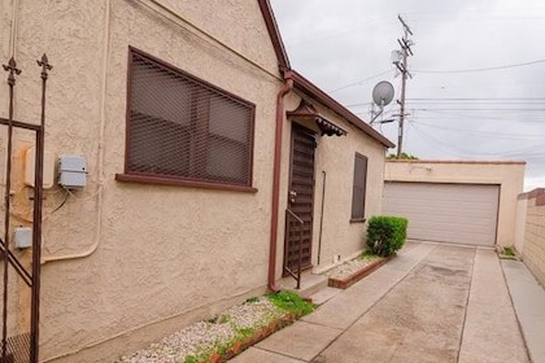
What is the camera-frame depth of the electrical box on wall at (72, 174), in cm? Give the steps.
Edges: (72, 155), (72, 189)
True span across the view ~ 24.4 cm
Span in pixels = 189 - 155 = 34 px
Focal length ~ 370 px
Distance from the camera = focal length * true span / span in pixels = 370 * 24.4 / 34 = 265.5 cm
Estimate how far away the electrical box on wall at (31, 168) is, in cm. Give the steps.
Edges: (33, 147), (33, 187)
True span across the view ~ 27.4 cm
Span in pixels = 187 - 147 = 40 px
Distance from the camera = focal length * true span / span in pixels = 370 * 27.4 / 40 = 253.4 cm
